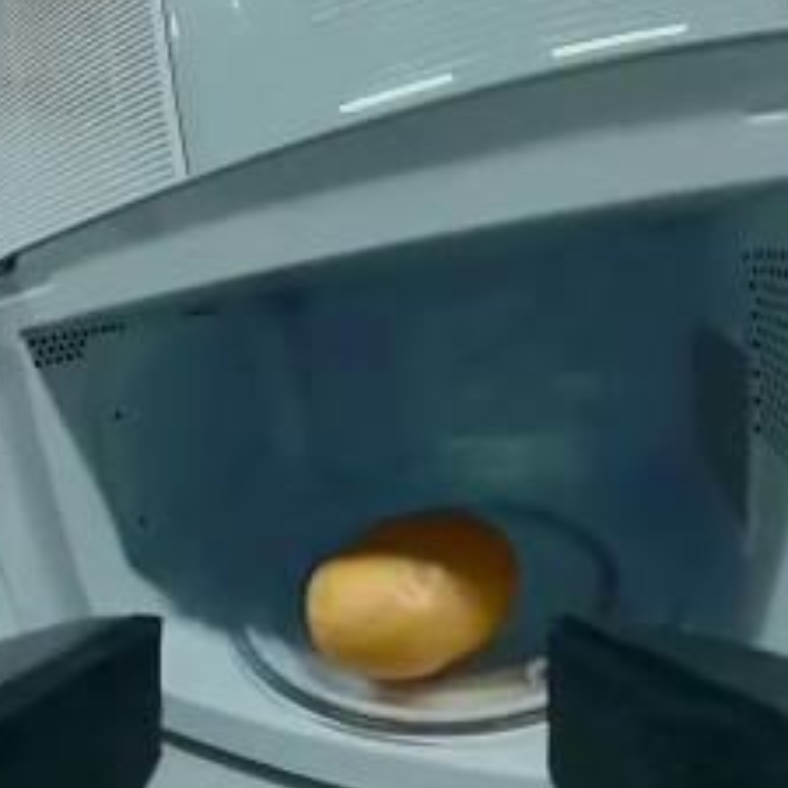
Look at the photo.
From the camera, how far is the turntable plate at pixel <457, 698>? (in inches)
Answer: 7.3 inches.
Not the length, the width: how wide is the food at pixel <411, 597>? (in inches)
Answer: 3.4 inches.
